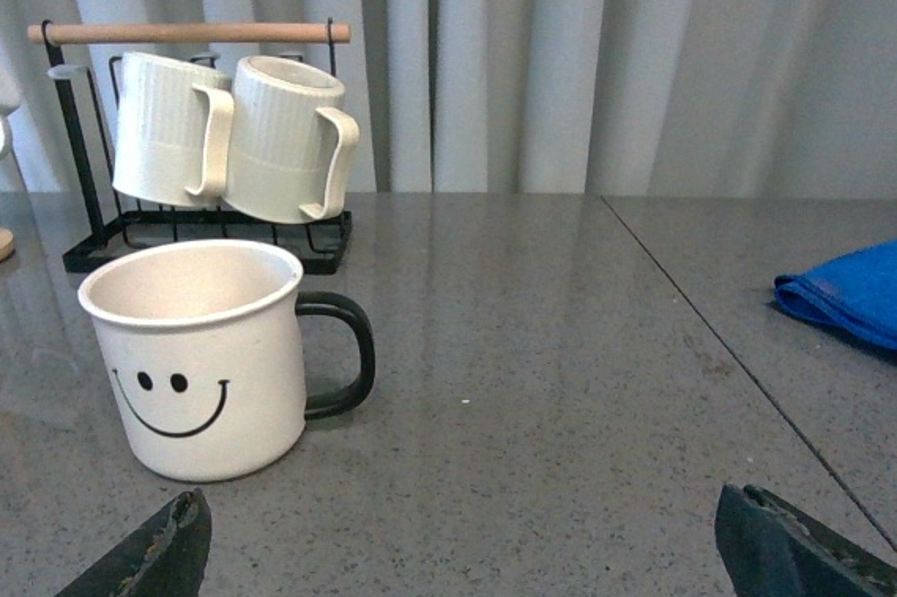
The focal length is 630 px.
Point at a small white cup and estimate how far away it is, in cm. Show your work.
Pixel: (174, 125)
Edges: (167, 203), (179, 60)
Size in the image = √((179 - 167)² + (203 - 60)²) = 144 px
Actual size ≈ 9.7 cm
Distance from the camera = focal length · actual size / size in the image = 630 · 9.7 / 144 = 42.4 cm
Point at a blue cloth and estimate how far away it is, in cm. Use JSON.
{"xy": [850, 292], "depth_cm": 41.1}
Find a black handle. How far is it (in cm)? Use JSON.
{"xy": [314, 303], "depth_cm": 28.2}
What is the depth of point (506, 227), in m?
0.608
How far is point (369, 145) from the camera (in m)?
0.716
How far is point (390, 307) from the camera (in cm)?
44.9
